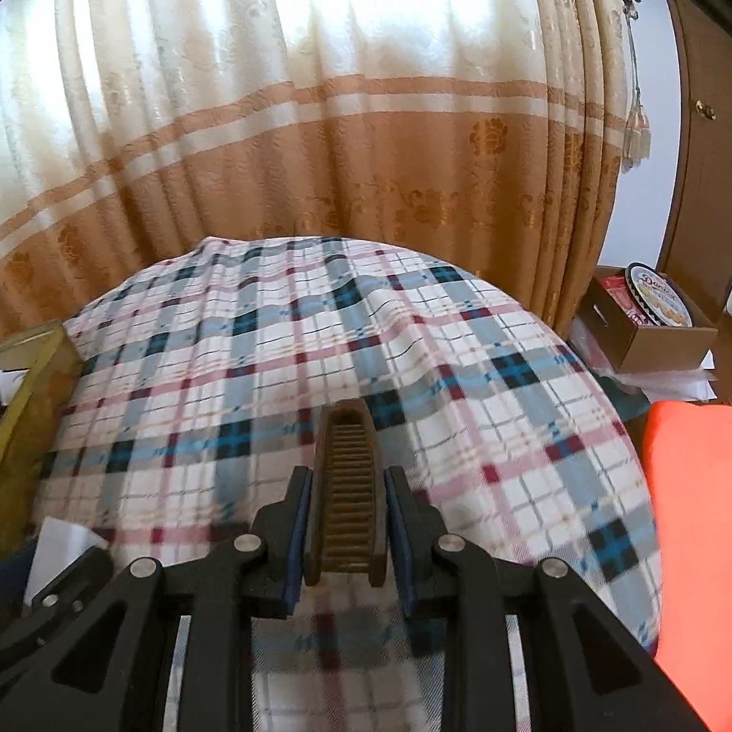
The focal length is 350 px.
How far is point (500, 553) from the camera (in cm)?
11.5
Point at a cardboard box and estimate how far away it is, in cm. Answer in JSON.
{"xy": [634, 348], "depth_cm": 55.6}
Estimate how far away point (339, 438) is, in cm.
12.3
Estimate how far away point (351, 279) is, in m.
0.261
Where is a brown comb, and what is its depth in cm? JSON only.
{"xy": [345, 524], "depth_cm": 10.0}
